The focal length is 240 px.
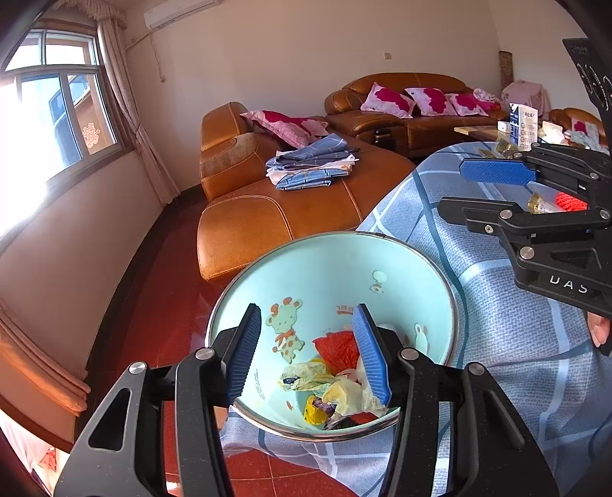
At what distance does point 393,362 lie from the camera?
0.243 ft

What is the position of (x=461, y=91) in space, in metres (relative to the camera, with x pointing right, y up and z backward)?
(1.879, 1.935, -1.894)

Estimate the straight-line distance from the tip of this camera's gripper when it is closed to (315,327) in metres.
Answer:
0.227

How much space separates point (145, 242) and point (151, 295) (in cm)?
68.4

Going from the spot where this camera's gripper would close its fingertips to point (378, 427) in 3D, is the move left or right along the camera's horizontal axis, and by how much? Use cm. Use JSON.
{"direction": "right", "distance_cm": 4.4}

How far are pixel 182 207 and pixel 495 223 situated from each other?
266.3cm

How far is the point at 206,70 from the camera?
173.1 cm

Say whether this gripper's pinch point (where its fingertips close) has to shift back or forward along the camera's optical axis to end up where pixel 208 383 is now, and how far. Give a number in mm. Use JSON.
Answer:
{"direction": "back", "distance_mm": 64}

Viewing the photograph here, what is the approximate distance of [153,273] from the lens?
1.448m

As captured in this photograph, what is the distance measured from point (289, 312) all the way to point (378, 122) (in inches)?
69.42

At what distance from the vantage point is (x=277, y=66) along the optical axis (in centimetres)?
189.2

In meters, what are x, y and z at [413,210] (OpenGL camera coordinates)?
(0.140, 0.053, -0.285)

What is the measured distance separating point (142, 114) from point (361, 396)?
2900 millimetres

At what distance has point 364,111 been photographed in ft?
6.007

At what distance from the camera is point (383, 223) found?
0.374m

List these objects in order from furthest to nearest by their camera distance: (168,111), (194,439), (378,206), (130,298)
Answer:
(168,111) → (130,298) → (378,206) → (194,439)

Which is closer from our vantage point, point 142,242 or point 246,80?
point 142,242

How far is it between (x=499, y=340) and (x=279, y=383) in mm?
251

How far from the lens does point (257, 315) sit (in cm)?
11.4

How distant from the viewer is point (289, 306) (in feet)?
1.013

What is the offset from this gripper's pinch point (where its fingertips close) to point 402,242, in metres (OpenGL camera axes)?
(0.101, 0.043, -0.101)

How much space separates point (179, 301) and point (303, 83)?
234.8cm

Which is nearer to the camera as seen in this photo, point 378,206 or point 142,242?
point 378,206

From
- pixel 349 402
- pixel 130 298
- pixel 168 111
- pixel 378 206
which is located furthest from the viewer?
pixel 168 111

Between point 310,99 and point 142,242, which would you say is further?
point 310,99

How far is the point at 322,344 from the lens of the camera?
1.126ft

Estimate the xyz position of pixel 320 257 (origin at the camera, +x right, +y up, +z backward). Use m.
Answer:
(0.017, -0.007, -0.284)
